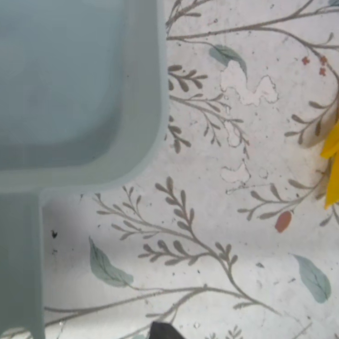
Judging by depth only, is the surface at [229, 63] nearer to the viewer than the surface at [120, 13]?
no
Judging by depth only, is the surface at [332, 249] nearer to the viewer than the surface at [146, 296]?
no
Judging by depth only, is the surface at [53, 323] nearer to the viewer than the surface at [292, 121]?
yes
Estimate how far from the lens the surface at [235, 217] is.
Maybe 6.8 inches.
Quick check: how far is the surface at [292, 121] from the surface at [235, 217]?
About 2.0 inches apart.
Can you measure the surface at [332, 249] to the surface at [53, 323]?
About 5.7 inches.
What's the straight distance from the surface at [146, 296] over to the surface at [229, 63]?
It's about 4.3 inches.
